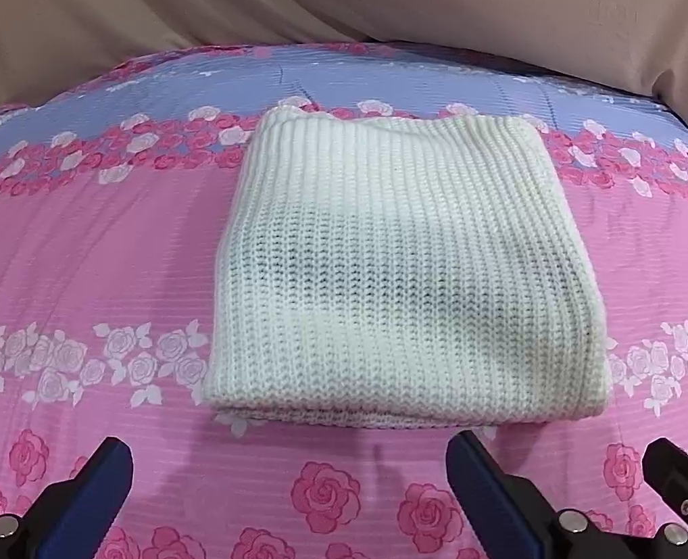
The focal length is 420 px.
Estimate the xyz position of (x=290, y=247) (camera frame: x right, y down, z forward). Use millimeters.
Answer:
(-29, -18, 224)

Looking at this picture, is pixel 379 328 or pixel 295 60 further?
pixel 295 60

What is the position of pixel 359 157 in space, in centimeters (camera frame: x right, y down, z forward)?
(1.2, -8.3, 27.2)

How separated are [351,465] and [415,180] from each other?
0.177m

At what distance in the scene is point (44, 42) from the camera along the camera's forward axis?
1.546 ft

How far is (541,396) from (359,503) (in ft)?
0.366

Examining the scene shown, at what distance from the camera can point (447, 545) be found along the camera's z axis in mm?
183

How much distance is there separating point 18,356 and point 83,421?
8.7cm

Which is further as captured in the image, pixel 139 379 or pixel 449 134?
pixel 449 134

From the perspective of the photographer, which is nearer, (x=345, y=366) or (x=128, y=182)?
(x=345, y=366)

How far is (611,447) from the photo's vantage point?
214 millimetres

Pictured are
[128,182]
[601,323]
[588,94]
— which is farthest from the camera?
[588,94]

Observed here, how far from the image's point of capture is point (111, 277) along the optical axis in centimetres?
28.0

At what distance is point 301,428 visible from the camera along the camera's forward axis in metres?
0.222

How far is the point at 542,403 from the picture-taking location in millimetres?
192

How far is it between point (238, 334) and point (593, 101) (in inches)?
23.84

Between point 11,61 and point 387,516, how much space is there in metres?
0.828

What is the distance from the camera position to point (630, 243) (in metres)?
0.329

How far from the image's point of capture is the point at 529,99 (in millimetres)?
475

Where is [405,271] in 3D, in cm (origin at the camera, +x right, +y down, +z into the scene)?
(3.3, -0.5, 22.2)

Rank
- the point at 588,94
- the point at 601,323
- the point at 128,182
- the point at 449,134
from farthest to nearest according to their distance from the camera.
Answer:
the point at 588,94
the point at 128,182
the point at 449,134
the point at 601,323

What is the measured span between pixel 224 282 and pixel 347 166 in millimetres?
112

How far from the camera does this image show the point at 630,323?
272mm
